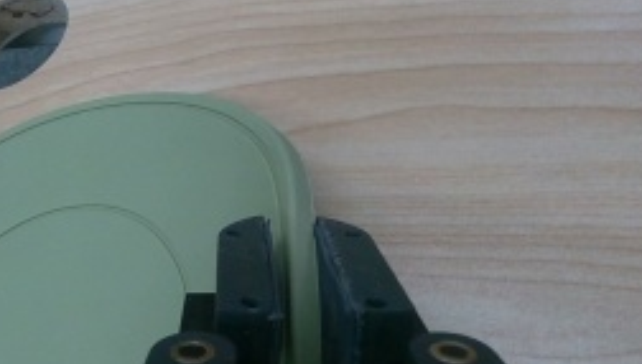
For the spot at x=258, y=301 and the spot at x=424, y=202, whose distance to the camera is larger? The spot at x=424, y=202
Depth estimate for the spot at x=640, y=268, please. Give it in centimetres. 12.6 cm
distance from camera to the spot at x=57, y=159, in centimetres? 16.0 cm
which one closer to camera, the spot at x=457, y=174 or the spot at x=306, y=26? The spot at x=457, y=174
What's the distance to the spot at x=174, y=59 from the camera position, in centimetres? 17.9 cm
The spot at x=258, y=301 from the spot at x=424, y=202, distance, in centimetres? 7.3 cm
